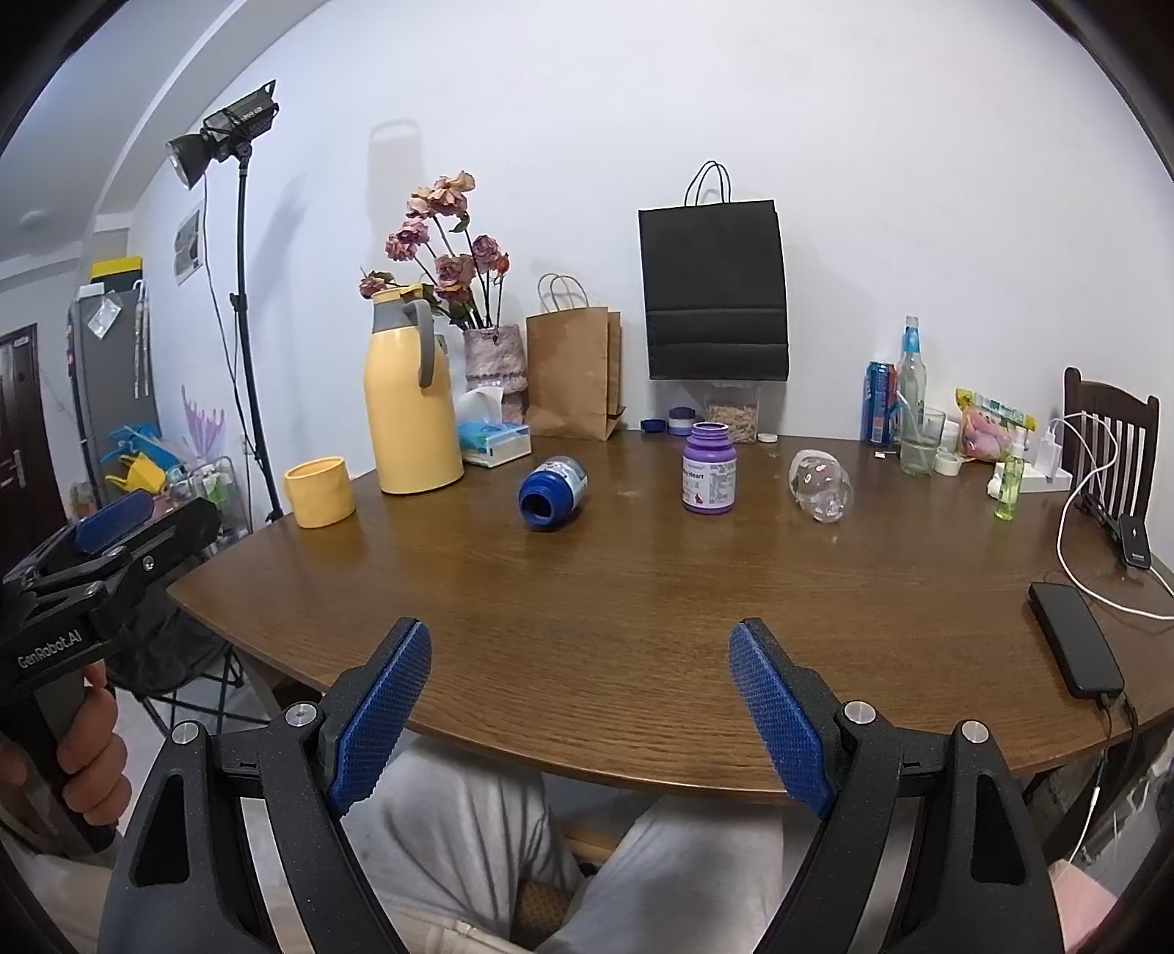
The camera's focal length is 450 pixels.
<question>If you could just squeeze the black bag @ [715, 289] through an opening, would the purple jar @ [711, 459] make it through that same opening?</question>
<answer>yes</answer>
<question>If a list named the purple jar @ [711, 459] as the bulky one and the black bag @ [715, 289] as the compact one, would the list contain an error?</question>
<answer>yes</answer>
